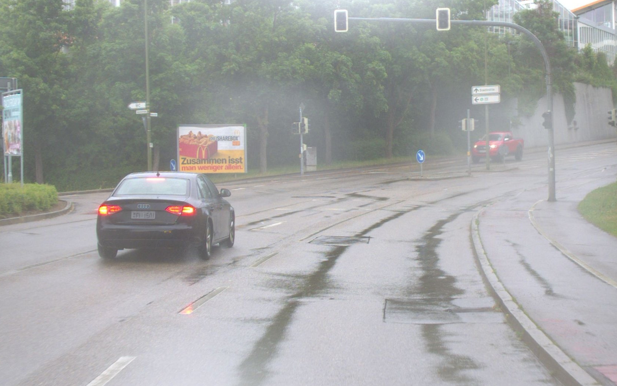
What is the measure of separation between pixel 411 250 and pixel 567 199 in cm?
1878

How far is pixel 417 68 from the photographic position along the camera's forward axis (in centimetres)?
7804

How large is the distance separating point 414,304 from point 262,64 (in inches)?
2172

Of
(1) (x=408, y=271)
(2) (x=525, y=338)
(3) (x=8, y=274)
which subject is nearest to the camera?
(2) (x=525, y=338)

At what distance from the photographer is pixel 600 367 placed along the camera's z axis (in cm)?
910

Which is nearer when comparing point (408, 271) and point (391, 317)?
point (391, 317)

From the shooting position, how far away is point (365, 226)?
29719 mm

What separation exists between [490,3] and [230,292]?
66483mm

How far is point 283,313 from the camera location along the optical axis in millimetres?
13551

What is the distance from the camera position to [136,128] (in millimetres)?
71633

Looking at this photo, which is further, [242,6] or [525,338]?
[242,6]

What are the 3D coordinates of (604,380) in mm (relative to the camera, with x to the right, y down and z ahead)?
(2001, 1262, 8581)

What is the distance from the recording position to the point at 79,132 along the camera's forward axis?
73.1m

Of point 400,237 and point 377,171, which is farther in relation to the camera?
point 377,171

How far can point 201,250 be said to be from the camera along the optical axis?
19.4 meters

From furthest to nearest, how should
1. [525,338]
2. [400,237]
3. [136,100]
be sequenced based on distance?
[136,100]
[400,237]
[525,338]

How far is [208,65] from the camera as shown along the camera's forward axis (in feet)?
220

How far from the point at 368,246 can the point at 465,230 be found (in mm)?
5157

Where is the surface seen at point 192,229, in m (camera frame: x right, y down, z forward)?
(-1.74, 0.55, 19.11)

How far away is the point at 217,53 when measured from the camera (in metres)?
72.1

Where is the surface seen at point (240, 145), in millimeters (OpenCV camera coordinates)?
(-3720, -2543, 69310)

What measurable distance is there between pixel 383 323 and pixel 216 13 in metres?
60.7

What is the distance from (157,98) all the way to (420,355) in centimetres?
4690
